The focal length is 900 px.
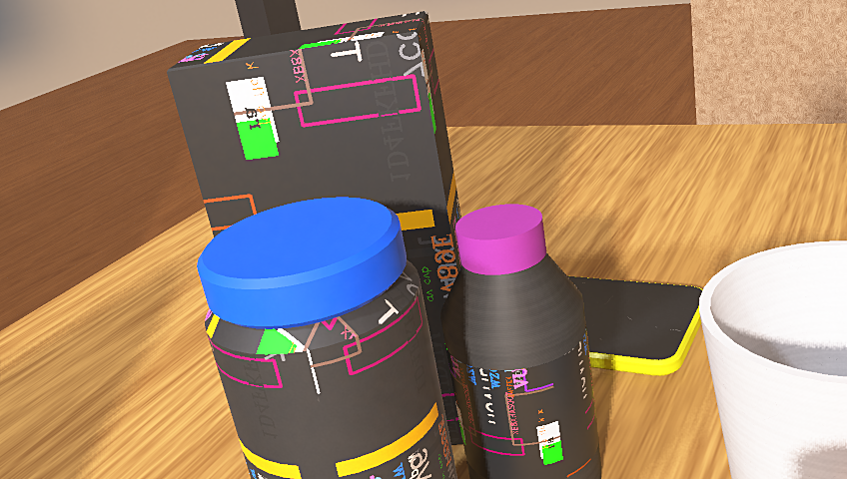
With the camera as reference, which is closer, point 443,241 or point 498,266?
point 498,266

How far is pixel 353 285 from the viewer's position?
0.771 ft

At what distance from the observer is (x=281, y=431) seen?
24.7 cm

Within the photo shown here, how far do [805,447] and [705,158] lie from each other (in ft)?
1.405

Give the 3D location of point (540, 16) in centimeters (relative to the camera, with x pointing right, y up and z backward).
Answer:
(61.0, 116.0, -467.6)

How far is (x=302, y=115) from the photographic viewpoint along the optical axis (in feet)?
1.057

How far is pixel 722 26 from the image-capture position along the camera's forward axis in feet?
6.445

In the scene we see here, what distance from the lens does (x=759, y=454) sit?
0.783ft

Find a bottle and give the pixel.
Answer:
(518, 353)

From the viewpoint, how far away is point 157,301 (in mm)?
560

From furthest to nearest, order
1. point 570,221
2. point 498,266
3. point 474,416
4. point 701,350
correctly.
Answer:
point 570,221
point 701,350
point 474,416
point 498,266

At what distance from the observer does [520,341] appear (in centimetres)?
29.8

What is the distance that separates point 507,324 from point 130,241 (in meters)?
2.483

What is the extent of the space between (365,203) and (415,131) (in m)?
0.060

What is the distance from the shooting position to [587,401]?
0.322 metres

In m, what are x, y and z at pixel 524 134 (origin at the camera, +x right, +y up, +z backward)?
(0.084, 0.087, -0.743)

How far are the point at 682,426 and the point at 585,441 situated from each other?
0.059 metres

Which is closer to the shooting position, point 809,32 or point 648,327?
point 648,327
